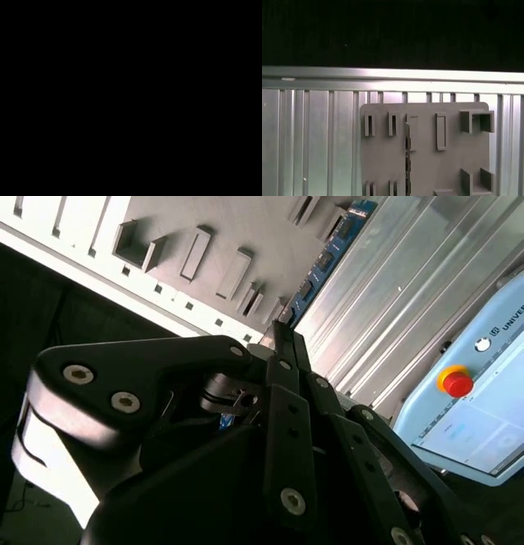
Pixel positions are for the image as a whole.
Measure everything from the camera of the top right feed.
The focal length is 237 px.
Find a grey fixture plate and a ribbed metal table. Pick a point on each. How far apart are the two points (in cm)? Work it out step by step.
Grey fixture plate: at (447, 169), depth: about 37.8 cm
Ribbed metal table: at (310, 163), depth: about 38.0 cm
Difference across the image: about 22.1 cm
Depth difference = 38.0 - 37.8 = 0.2 cm
Distance = sqrt(difference across the image^2 + depth difference^2) = sqrt(22.1^2 + 0.2^2) = 22.1 cm
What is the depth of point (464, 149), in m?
0.38
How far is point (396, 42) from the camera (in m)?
1.14
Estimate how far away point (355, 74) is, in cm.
37.8
